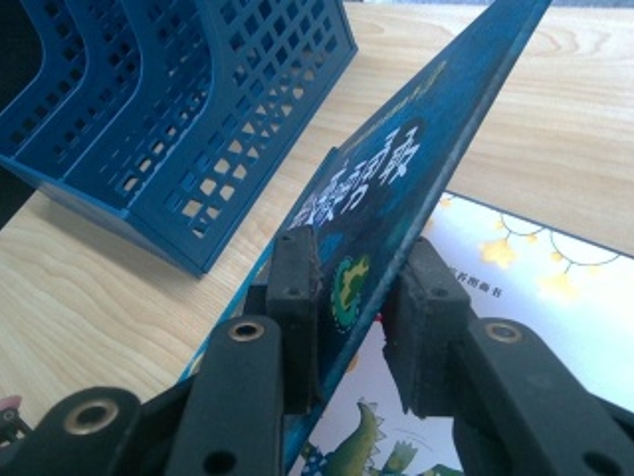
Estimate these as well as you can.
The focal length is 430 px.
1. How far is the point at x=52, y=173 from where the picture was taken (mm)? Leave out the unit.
380
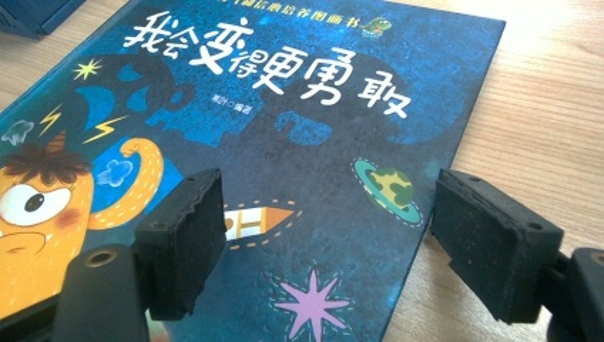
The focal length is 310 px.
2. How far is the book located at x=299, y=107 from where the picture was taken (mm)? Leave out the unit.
115
